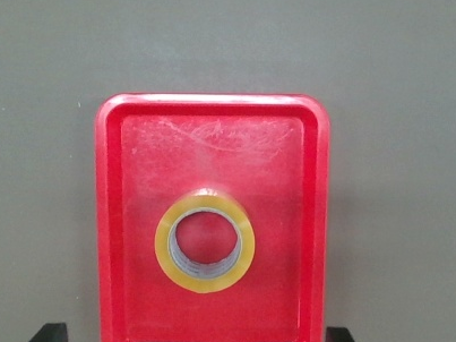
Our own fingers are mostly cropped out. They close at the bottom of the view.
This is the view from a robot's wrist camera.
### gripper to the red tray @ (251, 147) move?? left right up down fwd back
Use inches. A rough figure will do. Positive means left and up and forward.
[-2, 2, 14]

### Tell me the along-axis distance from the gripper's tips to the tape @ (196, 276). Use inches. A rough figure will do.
13

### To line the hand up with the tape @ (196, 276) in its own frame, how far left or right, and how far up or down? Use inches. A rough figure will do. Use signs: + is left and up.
[1, -4]

